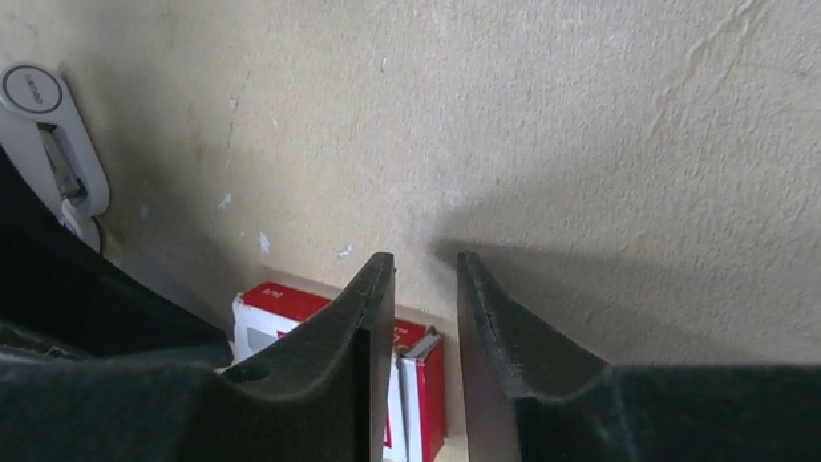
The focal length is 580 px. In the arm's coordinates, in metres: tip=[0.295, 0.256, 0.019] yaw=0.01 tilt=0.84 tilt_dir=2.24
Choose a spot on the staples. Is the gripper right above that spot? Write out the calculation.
Staples: at (423, 388)
Going straight down, the gripper lands at: (444, 253)
Error right in the image ≈ 0.002 m
Error up in the image ≈ -0.034 m
Image right, in the arm's axes = (cos(yaw), sin(yaw)) = (cos(0.01), sin(0.01)) = (1.000, 0.010)
Image up, in the arm's axes = (-sin(yaw), cos(yaw)) = (-0.010, 1.000)
Move = error right × image right + error up × image up = 0.002 × (1.000, 0.010) + (-0.034) × (-0.010, 1.000) = (0.002, -0.034) m
Target = tip + move = (0.295, 0.256) + (0.002, -0.034) = (0.297, 0.222) m
Distance to move = √(0.002² + (-0.034)²) = 0.034 m
Lined up (within 0.02 m)? 0.034 ≥ 0.02, so no
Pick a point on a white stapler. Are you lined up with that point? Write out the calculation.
White stapler: at (44, 136)
Going straight down, the gripper lands at: (444, 253)
Error right in the image ≈ -0.183 m
Error up in the image ≈ 0.021 m
Image right, in the arm's axes = (cos(yaw), sin(yaw)) = (cos(0.01), sin(0.01)) = (1.000, 0.010)
Image up, in the arm's axes = (-sin(yaw), cos(yaw)) = (-0.010, 1.000)
Move = error right × image right + error up × image up = -0.183 × (1.000, 0.010) + 0.021 × (-0.010, 1.000) = (-0.183, 0.019) m
Target = tip + move = (0.295, 0.256) + (-0.183, 0.019) = (0.112, 0.275) m
Distance to move = √((-0.183)² + 0.019²) = 0.184 m
Lined up (within 0.02 m)? 0.184 ≥ 0.02, so no
